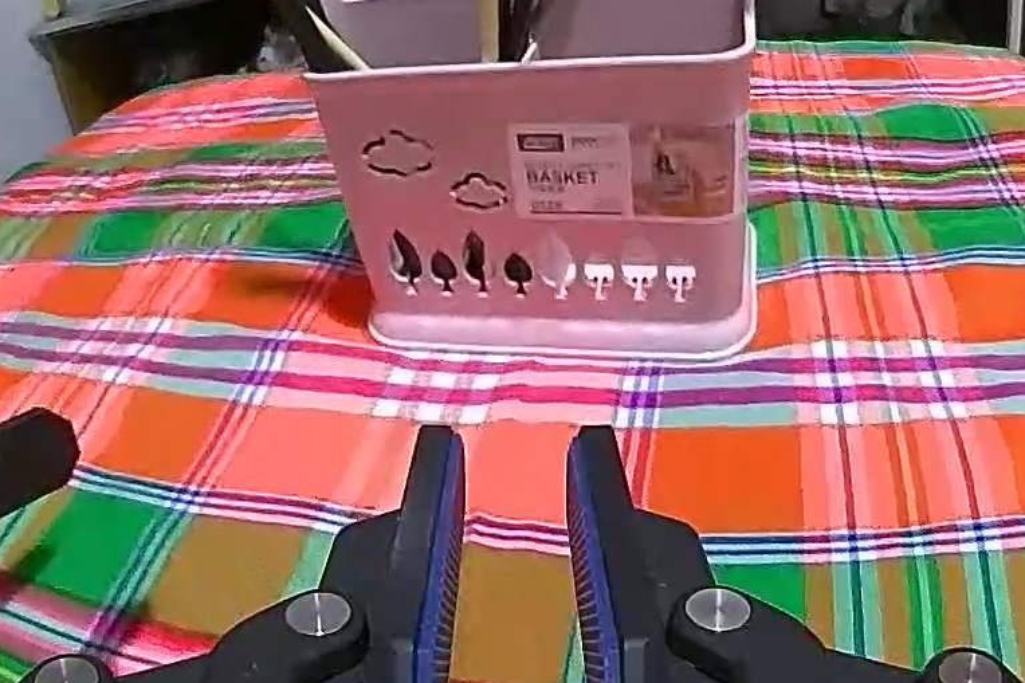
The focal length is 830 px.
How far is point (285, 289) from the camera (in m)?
0.34
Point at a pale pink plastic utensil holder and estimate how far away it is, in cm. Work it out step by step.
Location: (592, 165)
Edge pixels: (324, 131), (745, 129)
Span in the image = √((745 − 324)² + (131 − 129)²) = 421 px
Actual span ≈ 13.6 cm
Distance from the camera = focal length × actual span ÷ span in the image = 830 × 13.6 ÷ 421 = 26.8 cm
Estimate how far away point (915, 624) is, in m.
0.17
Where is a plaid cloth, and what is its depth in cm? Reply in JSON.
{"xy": [1017, 413], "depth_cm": 21.9}
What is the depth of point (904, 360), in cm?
25.5
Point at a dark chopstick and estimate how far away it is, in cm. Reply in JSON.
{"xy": [294, 8], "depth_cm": 25.5}
